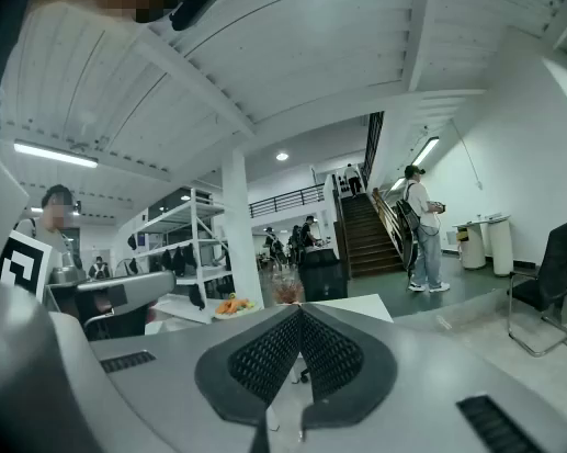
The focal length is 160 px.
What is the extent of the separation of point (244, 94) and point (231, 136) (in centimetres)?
70.9

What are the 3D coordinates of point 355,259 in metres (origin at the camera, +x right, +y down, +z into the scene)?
(1.679, 0.784, 3.615)

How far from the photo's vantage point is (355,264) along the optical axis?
11.369 ft

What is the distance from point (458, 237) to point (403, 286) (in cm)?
124.8

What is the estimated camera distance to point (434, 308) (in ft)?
4.07

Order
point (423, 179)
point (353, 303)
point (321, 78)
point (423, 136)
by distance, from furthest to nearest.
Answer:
point (423, 179), point (423, 136), point (321, 78), point (353, 303)

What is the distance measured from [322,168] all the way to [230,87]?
7.16 meters

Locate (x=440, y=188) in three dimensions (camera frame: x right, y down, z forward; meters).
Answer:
(3.564, -0.881, 2.782)

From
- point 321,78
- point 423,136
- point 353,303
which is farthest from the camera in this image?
point 423,136

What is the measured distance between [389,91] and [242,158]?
6.797 ft

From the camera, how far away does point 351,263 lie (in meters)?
3.54

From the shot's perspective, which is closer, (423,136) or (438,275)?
(438,275)

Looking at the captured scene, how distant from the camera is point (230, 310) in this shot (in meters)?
1.51

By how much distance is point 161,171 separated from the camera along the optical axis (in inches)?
102.22

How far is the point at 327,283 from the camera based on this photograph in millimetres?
1568

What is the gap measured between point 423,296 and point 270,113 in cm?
304.2

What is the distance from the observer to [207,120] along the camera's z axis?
1788 mm

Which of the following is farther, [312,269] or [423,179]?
[423,179]

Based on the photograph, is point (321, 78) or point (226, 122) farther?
point (226, 122)

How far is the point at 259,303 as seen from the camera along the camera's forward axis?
201.4 centimetres

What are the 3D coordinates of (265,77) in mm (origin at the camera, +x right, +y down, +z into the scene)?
(-217, -1489, 1333)

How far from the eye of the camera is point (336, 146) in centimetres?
664.5

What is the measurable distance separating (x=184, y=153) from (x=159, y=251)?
1.52 meters
